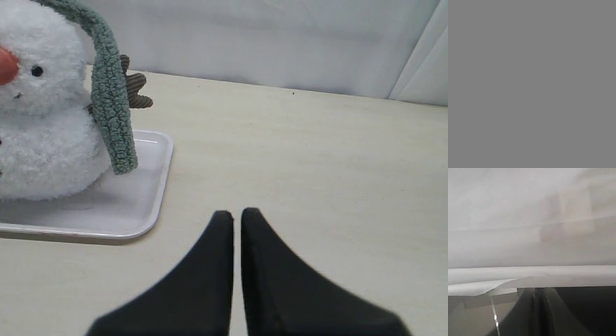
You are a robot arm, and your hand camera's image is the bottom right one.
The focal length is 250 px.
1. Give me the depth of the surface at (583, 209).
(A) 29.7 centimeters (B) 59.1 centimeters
B
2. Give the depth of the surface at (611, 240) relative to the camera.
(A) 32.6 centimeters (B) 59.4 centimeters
B
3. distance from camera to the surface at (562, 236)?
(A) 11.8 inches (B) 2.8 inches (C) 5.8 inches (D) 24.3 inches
D
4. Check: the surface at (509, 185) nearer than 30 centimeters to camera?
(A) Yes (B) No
B
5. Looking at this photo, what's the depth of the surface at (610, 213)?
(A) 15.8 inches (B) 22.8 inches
B
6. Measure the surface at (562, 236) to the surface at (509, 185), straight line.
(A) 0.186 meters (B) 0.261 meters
A
